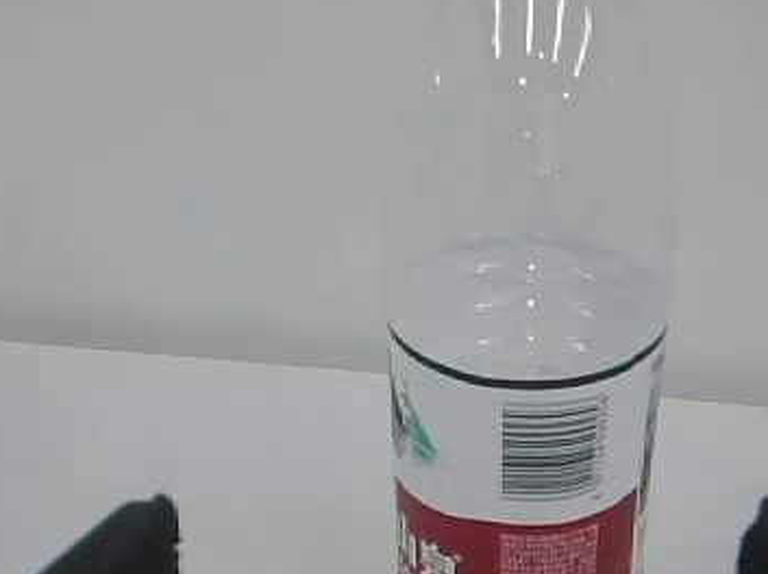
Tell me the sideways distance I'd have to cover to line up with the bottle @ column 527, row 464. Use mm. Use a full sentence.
The lateral move that lines the hand up with the bottle @ column 527, row 464 is 18 millimetres right.

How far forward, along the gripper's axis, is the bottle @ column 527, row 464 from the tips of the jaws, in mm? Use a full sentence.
The axial distance from the jaws to the bottle @ column 527, row 464 is 91 millimetres.

